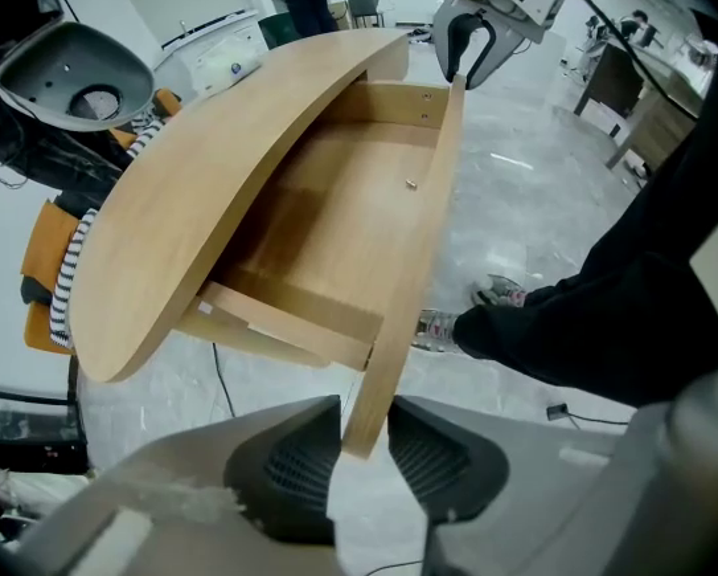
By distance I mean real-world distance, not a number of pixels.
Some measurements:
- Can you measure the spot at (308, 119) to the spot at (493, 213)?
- 26.7in
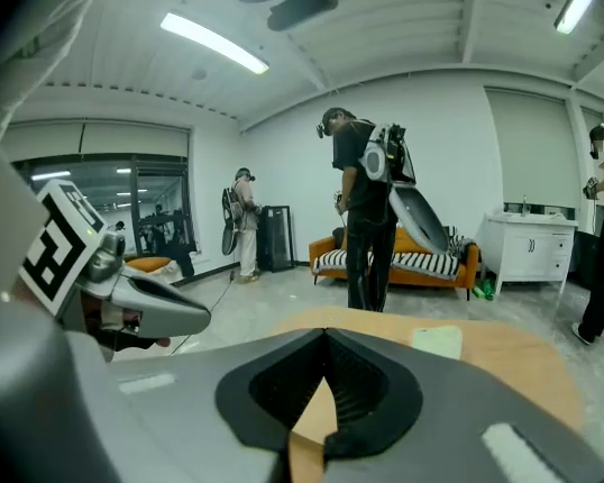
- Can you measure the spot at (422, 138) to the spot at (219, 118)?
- 132.0in
